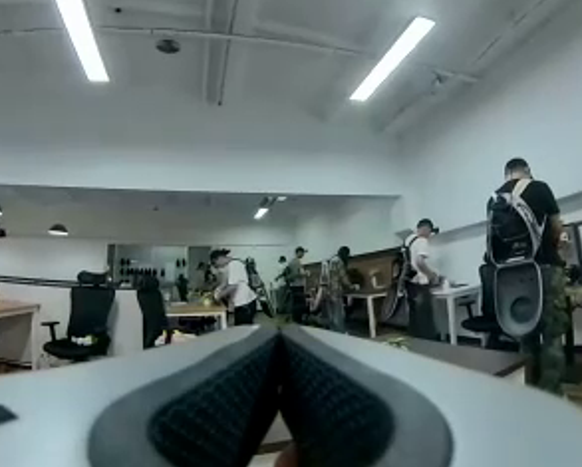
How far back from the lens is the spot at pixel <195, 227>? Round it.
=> 19 feet.
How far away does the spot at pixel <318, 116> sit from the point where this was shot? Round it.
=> 13 feet.
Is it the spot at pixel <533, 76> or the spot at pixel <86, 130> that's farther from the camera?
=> The spot at pixel <86, 130>.
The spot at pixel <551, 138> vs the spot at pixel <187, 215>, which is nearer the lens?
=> The spot at pixel <551, 138>.
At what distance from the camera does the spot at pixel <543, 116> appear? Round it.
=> 7 feet.
